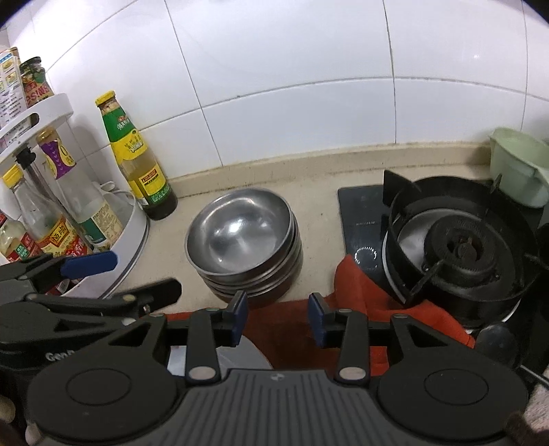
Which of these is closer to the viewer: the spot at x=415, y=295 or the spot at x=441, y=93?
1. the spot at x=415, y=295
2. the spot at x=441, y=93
1
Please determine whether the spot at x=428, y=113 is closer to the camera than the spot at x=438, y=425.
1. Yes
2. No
2
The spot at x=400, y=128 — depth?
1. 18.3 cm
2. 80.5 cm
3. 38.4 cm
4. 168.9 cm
3
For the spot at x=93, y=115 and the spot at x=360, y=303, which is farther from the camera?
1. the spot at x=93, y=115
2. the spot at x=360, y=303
1
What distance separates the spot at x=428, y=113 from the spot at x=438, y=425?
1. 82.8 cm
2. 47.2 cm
2
